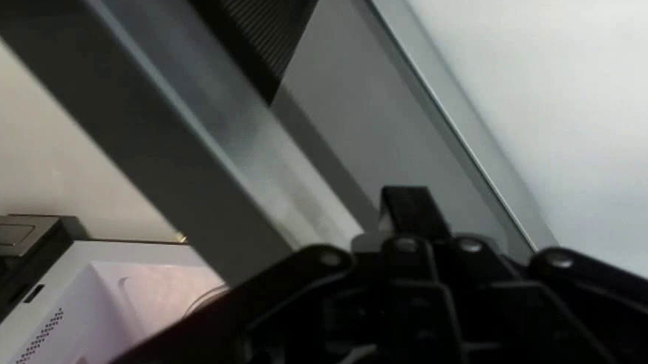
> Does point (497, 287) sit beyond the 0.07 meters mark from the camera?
yes
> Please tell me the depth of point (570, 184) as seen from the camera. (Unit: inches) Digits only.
18.8
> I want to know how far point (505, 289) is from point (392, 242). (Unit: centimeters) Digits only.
3.2
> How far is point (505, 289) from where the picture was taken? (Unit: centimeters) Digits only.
10.4
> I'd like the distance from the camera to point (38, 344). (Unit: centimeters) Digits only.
50.1
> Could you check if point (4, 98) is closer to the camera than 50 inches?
yes
